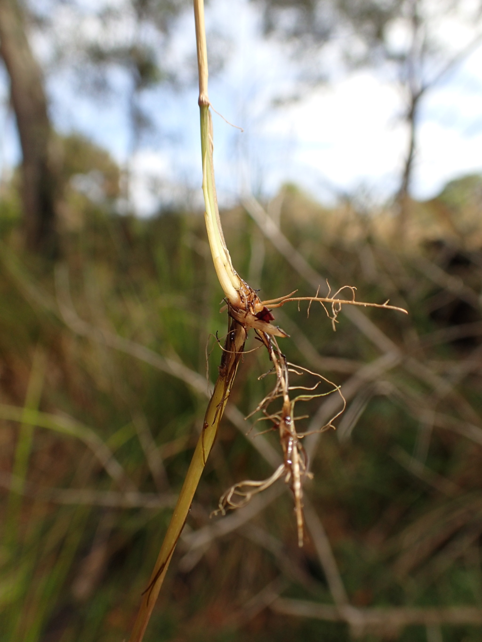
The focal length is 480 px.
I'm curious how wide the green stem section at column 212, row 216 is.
3 mm
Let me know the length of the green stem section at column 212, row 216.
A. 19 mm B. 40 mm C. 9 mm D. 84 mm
B
